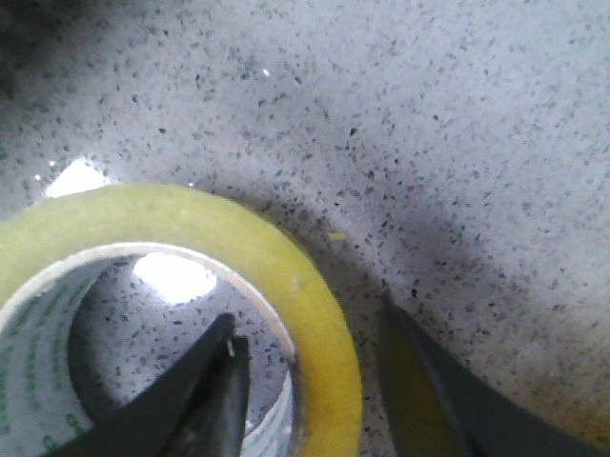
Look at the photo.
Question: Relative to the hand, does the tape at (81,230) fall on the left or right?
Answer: Left.

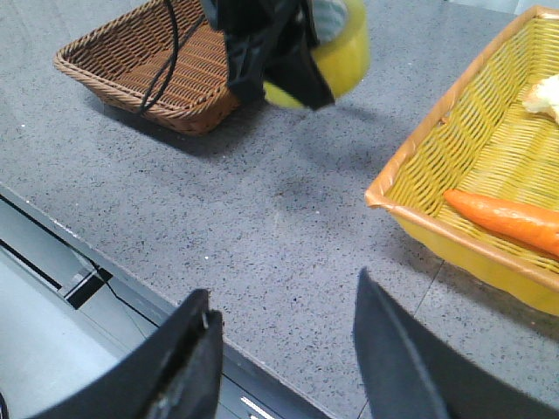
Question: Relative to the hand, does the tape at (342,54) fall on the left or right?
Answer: Right.

